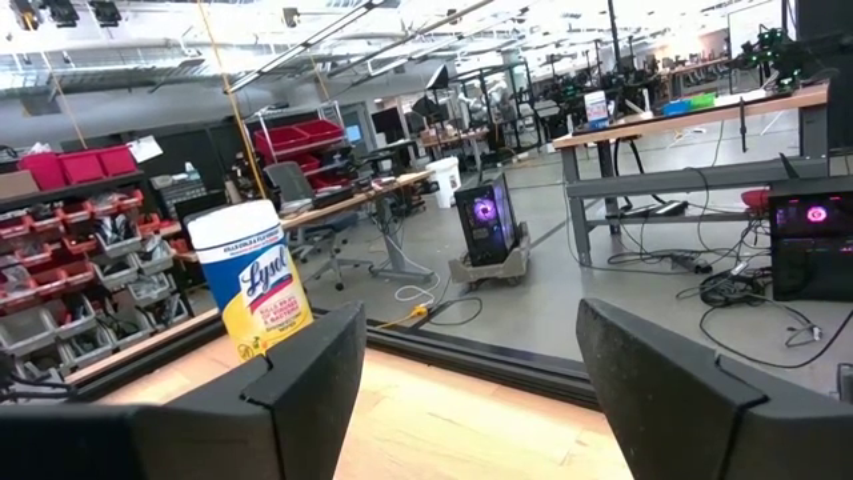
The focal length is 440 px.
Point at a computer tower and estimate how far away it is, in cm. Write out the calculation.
Pixel: (484, 204)
Endpoints: (479, 185), (497, 263)
Span in the image = sqrt((497 - 479)**2 + (263 - 185)**2) = 80 px
Real span ~ 47.8 cm
Distance from the camera = focal length * real span / span in the image = 440 * 47.8 / 80 = 262.9 cm
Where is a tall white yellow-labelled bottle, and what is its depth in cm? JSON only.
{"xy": [237, 238], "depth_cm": 50.3}
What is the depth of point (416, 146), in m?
4.577
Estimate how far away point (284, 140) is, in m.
4.666
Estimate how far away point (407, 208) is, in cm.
438.8
